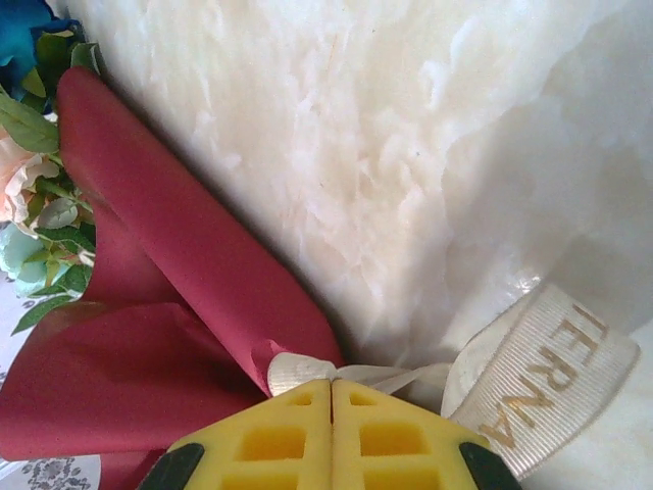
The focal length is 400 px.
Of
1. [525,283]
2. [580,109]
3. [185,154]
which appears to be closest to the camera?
[580,109]

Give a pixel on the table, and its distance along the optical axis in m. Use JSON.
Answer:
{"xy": [408, 153], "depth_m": 0.128}

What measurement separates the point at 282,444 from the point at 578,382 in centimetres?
8.1

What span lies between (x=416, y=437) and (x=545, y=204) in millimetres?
71

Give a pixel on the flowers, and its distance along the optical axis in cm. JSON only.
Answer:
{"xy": [31, 174], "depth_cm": 23.2}

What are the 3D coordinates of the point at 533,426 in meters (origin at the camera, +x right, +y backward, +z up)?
(0.055, -0.106, -0.047)

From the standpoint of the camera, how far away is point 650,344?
103mm

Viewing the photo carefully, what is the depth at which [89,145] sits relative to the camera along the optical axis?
214mm

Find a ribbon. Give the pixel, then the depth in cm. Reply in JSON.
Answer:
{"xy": [541, 379], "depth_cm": 10.7}

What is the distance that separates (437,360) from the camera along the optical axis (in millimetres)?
164

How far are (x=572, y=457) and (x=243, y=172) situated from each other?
0.180 m

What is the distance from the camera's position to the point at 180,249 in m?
0.184

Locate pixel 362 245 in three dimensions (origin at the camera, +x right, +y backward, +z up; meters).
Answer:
(0.015, -0.163, 0.002)

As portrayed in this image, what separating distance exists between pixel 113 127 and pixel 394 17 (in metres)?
0.170

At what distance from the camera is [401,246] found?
0.149 m

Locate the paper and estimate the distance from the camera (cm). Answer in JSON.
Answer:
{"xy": [174, 256], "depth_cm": 18.4}

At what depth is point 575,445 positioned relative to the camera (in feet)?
0.441

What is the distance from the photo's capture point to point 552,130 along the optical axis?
0.096 meters

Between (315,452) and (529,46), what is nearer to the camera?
(315,452)

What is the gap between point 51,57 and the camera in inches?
9.33

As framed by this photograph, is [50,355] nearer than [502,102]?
No
